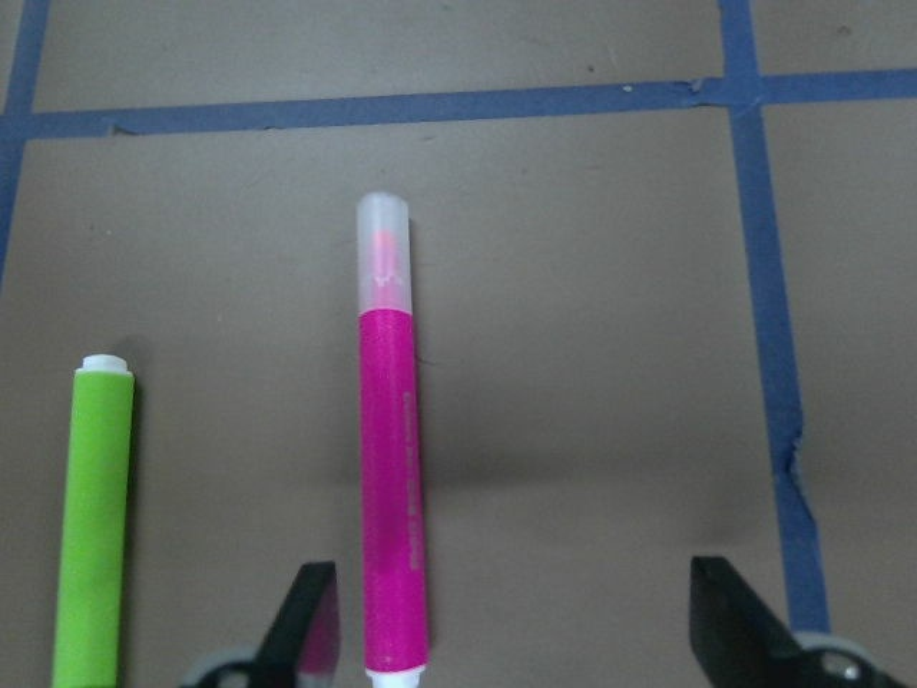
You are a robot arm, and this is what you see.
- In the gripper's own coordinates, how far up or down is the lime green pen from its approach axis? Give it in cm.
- up 0.8 cm
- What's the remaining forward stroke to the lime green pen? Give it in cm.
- 2.2 cm
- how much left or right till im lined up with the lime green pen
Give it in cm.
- left 11.1 cm
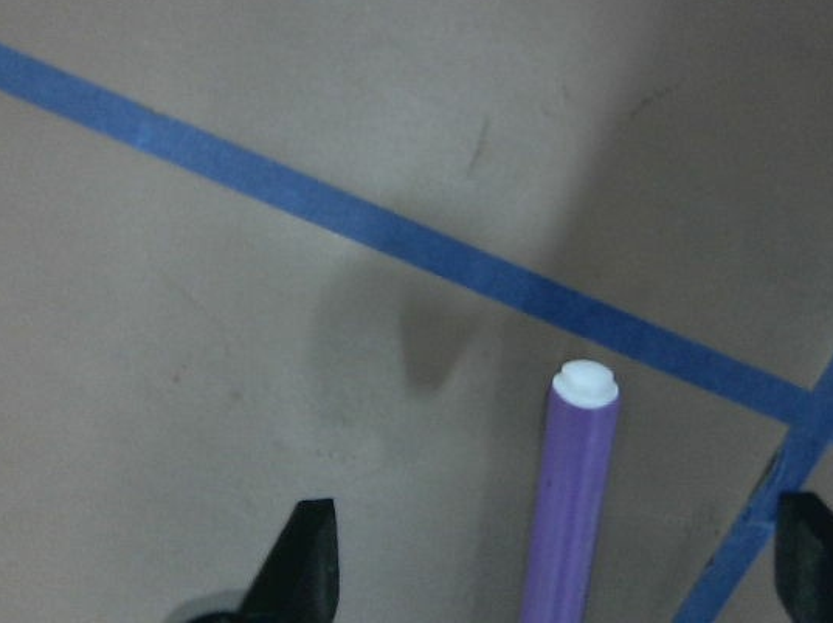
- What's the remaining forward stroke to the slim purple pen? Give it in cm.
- 1.2 cm
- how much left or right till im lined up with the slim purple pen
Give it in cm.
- right 0.6 cm
